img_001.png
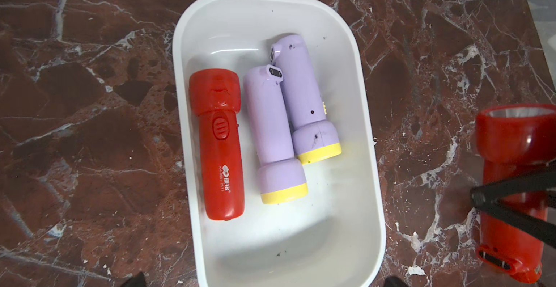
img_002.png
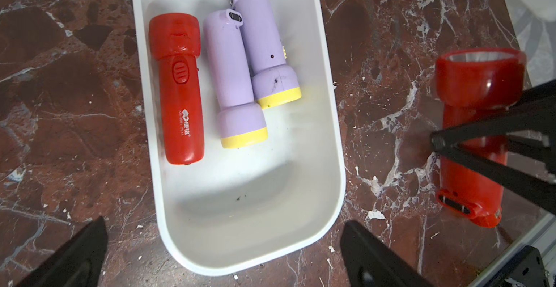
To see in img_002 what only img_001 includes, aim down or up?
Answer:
up
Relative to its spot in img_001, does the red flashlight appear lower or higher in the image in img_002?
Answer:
higher
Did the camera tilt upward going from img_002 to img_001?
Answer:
yes
